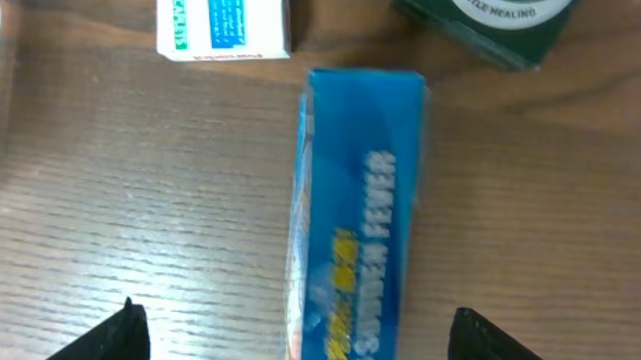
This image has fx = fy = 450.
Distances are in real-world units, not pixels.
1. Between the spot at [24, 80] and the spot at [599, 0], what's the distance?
About 25.3 cm.
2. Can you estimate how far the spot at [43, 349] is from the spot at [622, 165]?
About 28.1 cm.
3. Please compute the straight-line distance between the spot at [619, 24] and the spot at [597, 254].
About 9.9 cm.
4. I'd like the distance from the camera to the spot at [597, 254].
About 20.3 cm.
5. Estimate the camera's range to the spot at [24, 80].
About 19.5 cm.
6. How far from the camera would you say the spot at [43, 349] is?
About 21.0 cm.
